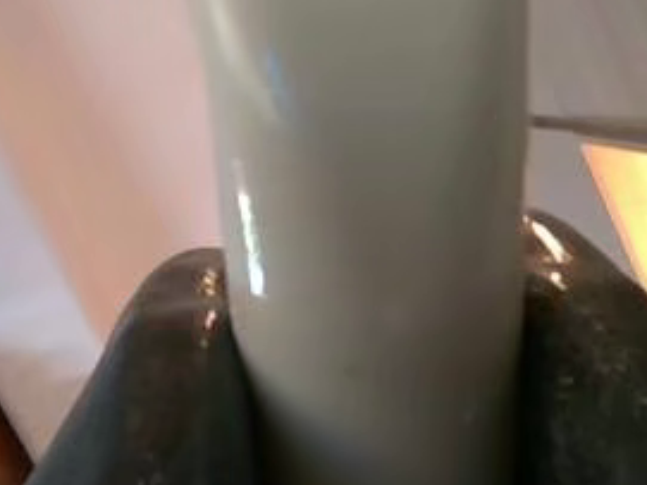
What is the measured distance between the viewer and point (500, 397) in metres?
0.067

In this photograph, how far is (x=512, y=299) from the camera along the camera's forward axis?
0.065m

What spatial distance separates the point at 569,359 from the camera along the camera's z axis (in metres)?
0.063

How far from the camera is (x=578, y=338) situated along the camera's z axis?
64mm

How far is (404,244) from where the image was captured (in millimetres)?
63

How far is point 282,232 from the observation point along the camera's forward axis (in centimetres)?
6.4

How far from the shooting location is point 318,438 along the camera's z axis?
0.225 ft
